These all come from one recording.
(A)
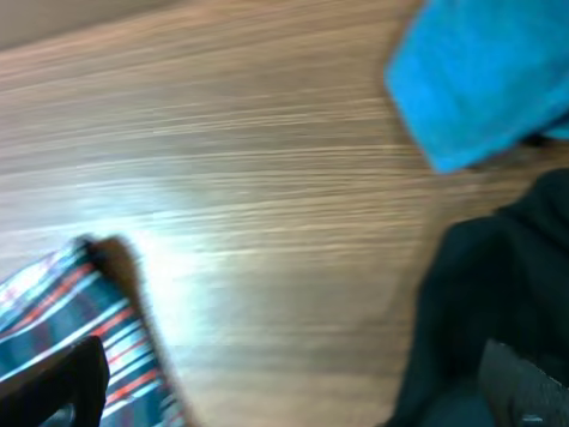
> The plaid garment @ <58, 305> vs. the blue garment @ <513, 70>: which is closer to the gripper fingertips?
the blue garment
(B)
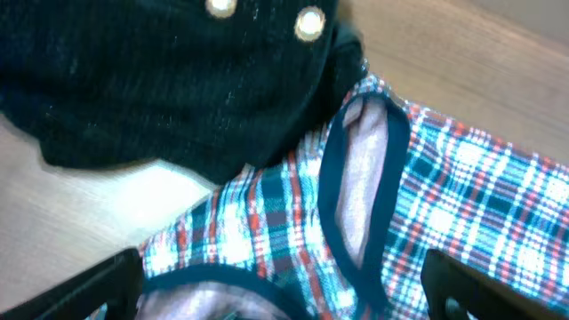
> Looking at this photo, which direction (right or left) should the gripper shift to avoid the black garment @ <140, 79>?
right
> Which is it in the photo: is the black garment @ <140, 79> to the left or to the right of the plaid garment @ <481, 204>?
left
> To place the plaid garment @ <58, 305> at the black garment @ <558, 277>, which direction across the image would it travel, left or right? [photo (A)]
right
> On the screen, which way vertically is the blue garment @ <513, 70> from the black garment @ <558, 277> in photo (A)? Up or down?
up
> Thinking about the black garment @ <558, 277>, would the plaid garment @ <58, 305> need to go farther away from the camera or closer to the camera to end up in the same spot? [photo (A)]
closer
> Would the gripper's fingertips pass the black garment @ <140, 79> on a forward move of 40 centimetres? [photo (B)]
yes
